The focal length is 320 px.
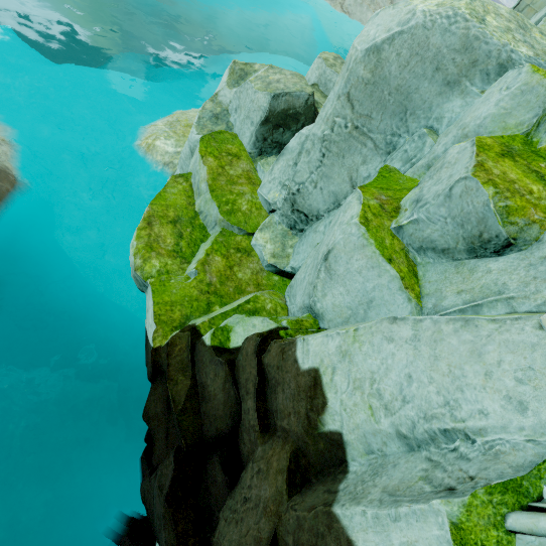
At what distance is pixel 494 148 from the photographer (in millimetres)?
3871

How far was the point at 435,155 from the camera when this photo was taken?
496 centimetres

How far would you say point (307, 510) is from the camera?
2.59 m

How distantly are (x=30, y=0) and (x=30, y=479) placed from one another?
33600 mm

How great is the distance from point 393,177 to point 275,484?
4.48m

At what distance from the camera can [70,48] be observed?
25491mm

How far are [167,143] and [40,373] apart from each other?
897 cm

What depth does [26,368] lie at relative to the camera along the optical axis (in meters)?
7.42

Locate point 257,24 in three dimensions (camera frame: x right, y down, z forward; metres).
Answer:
(-1.46, -21.69, 29.23)

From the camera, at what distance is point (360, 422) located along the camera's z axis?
109 inches

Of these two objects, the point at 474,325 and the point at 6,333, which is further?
the point at 6,333

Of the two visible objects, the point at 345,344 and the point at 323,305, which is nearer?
the point at 345,344

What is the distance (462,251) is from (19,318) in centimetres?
963

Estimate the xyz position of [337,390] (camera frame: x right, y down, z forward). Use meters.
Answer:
(0.61, 1.11, 3.03)

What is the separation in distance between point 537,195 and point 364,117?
10.7 ft

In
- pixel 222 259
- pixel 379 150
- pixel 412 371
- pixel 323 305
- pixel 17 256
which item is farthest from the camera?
pixel 17 256

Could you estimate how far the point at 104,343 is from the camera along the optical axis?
8.60 m

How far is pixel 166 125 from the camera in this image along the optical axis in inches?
511

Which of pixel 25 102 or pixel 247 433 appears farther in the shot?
pixel 25 102

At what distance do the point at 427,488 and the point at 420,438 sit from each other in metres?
0.35

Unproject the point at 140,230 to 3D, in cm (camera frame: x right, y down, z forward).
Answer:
(-311, -99, 745)

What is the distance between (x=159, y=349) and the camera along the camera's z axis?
20.2 feet

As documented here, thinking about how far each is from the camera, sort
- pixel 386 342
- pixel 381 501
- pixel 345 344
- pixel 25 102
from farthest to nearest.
pixel 25 102, pixel 345 344, pixel 386 342, pixel 381 501
